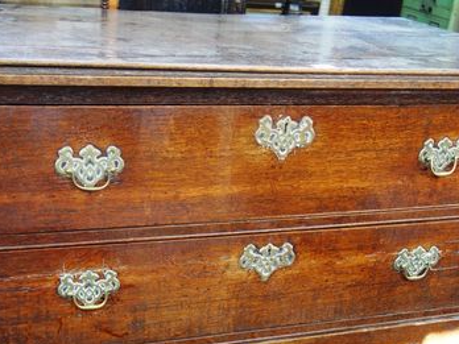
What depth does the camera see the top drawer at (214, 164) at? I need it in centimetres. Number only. 163.7
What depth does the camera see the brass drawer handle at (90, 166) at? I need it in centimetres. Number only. 157.8
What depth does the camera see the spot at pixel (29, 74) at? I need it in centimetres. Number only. 150.1
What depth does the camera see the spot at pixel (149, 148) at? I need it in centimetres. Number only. 159.5
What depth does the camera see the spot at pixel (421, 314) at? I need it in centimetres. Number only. 188.2
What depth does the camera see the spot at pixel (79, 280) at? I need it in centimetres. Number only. 164.3
